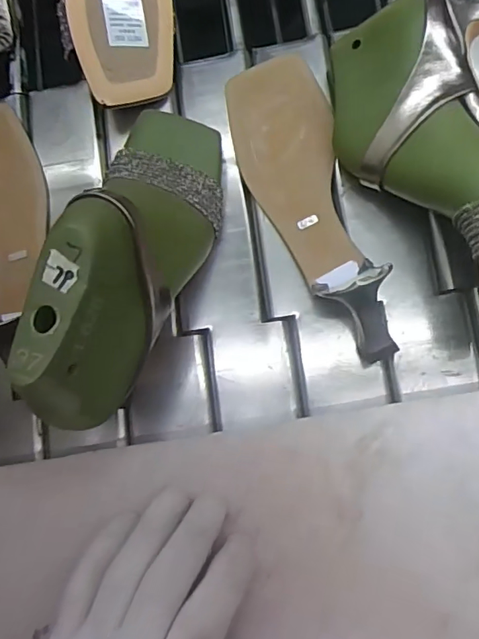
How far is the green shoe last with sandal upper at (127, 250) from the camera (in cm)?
31.6
